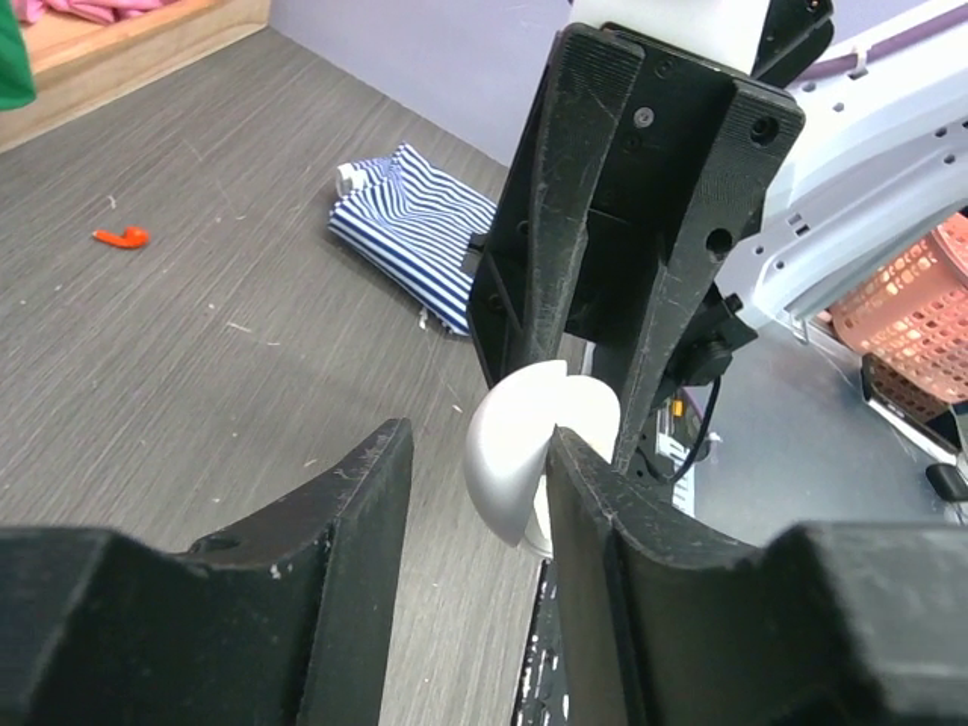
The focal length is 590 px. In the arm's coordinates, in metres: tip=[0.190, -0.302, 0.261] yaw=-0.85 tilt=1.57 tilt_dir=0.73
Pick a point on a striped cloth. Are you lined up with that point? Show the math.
Striped cloth: at (404, 215)
Where the gripper would land if lowered straight down: (475, 433)
Gap right in the picture ≈ 0.014 m (measured in the arm's xy plane; from this camera angle, the point appears left of the landing spot)
Gap up in the picture ≈ 0.370 m
Picture right, in the arm's axes = (cos(yaw), sin(yaw)) = (cos(-0.85), sin(-0.85)) = (0.660, -0.751)
Picture up, in the arm's axes = (-sin(yaw), cos(yaw)) = (0.751, 0.660)
Move = gap right × picture right + gap up × picture up = 0.014 × (0.660, -0.751) + 0.370 × (0.751, 0.660) = (0.287, 0.234) m
Target = tip + move = (0.190, -0.302) + (0.287, 0.234) = (0.477, -0.068) m
Distance to move = √(0.287² + 0.234²) = 0.370 m
Lined up (within 0.02 m)? 0.370 ≥ 0.02, so no
